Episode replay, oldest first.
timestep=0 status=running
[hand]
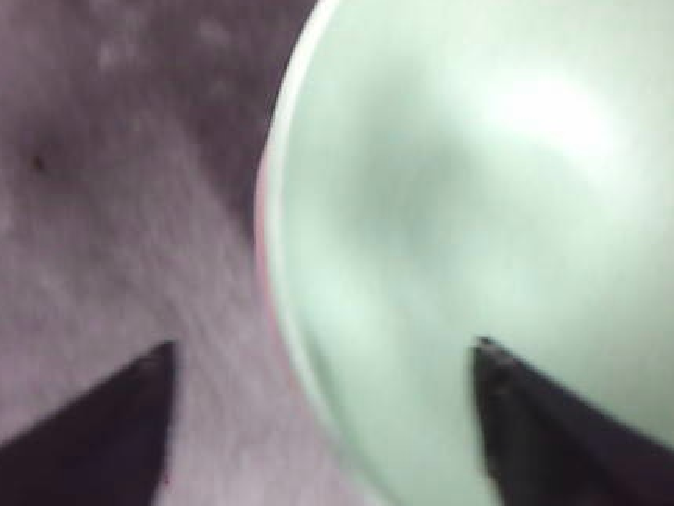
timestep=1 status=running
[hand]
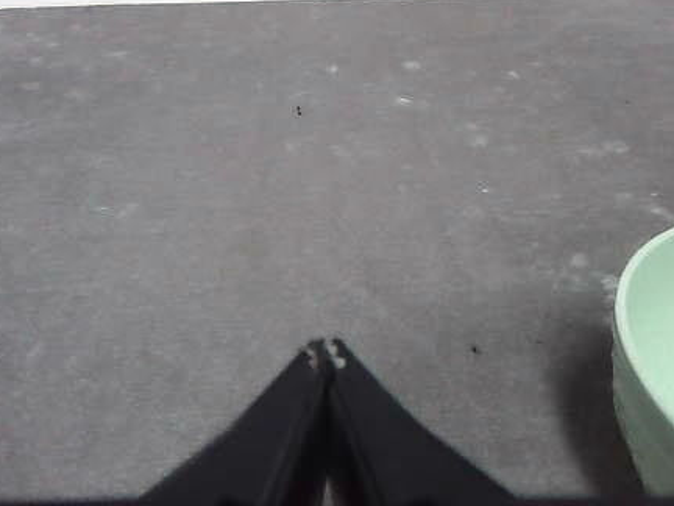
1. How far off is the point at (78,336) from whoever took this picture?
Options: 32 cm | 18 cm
32 cm
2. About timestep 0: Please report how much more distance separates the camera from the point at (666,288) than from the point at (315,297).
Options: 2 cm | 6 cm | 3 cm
3 cm
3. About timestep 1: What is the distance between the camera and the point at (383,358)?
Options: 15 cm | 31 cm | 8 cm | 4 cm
31 cm
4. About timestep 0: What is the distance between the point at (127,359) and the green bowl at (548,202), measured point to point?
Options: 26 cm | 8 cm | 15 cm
15 cm
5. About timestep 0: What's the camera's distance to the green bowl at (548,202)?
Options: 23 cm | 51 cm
23 cm
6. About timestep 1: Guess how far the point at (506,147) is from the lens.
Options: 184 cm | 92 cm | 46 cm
46 cm
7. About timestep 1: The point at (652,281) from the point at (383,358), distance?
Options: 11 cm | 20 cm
11 cm
